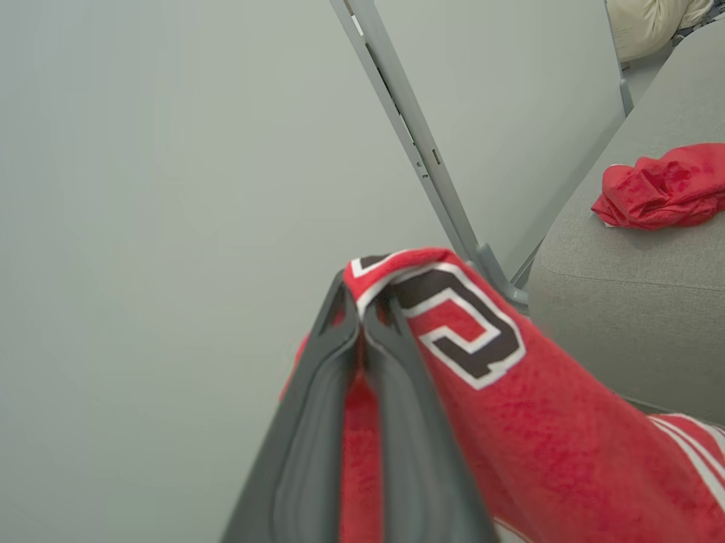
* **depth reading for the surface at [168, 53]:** 45.8 cm
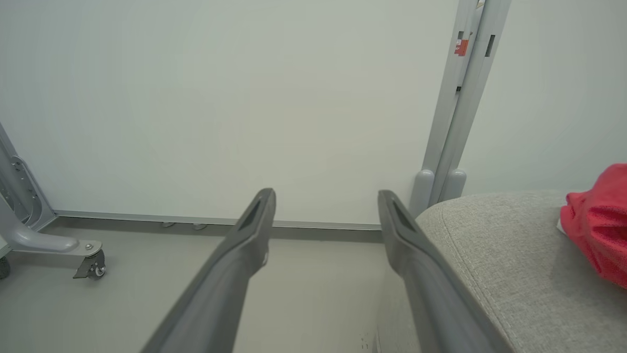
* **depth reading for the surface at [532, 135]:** 51.1 cm
